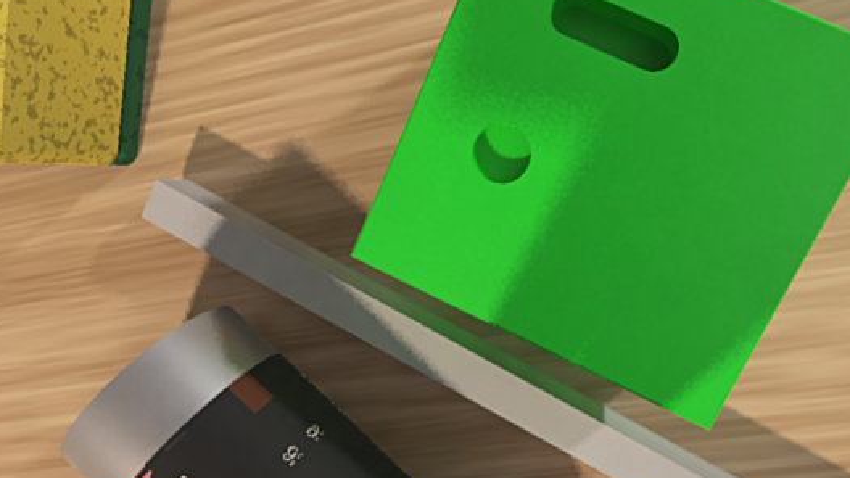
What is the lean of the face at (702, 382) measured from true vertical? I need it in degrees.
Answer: 90
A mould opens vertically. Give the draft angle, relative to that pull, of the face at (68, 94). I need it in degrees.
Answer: 0
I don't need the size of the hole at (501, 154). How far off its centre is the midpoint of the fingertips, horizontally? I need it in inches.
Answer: 2.6
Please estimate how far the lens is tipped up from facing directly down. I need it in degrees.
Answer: 15
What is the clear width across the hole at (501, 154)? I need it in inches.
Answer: 0.4
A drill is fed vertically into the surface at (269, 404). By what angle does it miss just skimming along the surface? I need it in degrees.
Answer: 23
